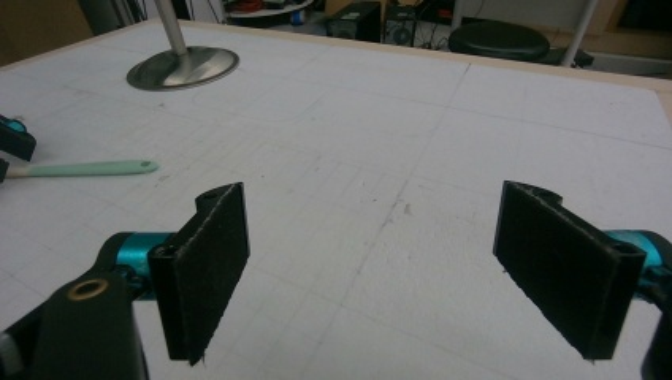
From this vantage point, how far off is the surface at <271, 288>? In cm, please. About 20.0 cm.
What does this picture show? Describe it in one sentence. A gripper with two black pads and teal parts is open over a white tabletop, with a mint-green handle at the left, a round metal base further back and a dark round seat beyond the table.
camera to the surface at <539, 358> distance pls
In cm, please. About 16.4 cm.
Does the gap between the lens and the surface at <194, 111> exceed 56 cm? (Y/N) N.
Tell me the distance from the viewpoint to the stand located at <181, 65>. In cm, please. About 45.2 cm.
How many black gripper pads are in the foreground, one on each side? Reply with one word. Two
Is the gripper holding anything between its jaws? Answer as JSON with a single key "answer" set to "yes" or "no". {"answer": "no"}
